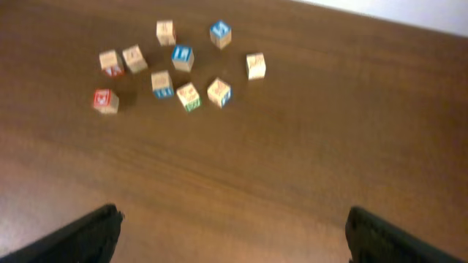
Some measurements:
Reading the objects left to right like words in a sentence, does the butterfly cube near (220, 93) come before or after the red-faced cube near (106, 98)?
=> after
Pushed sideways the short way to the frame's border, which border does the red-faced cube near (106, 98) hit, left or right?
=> left
